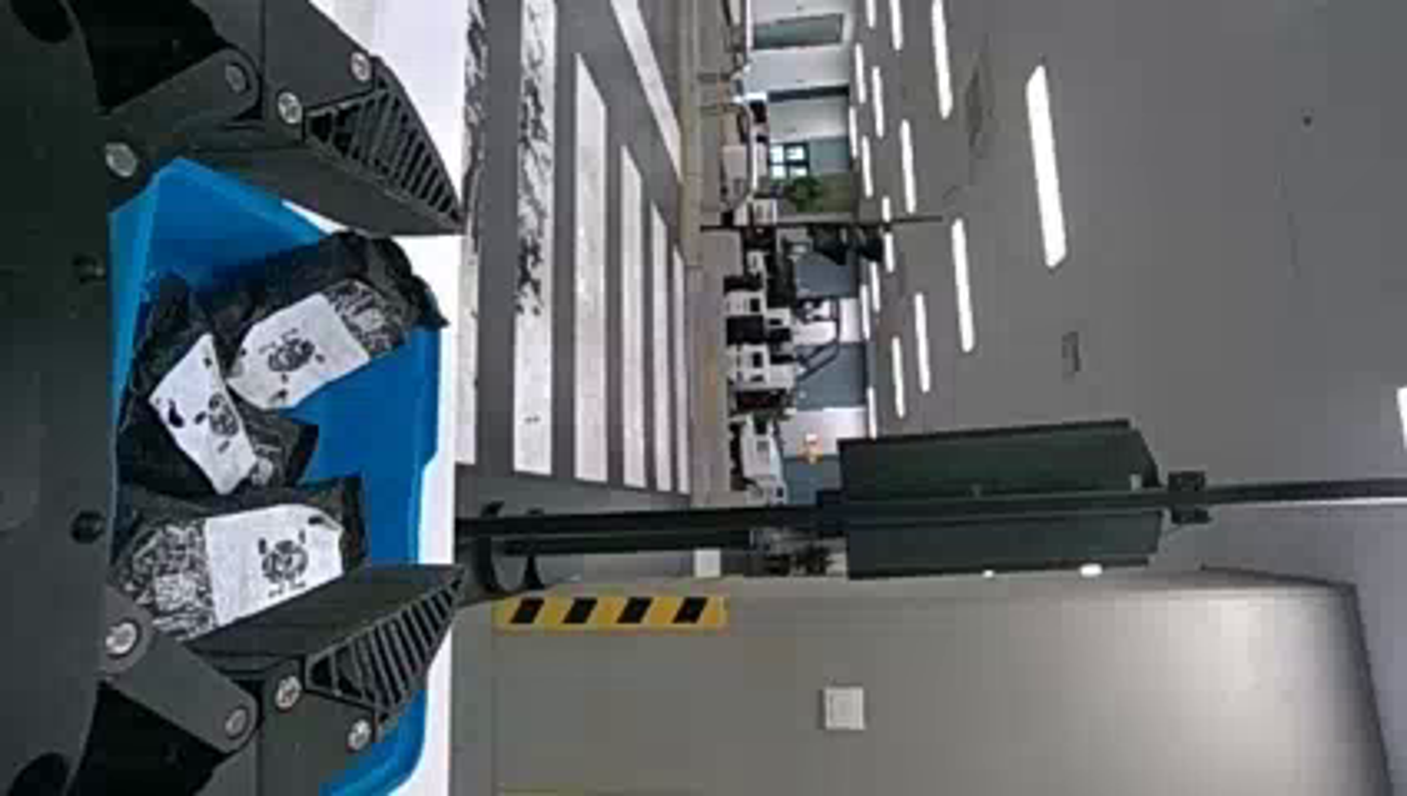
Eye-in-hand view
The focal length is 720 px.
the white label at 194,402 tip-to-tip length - 2.6 inches
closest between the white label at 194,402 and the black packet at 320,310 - The white label
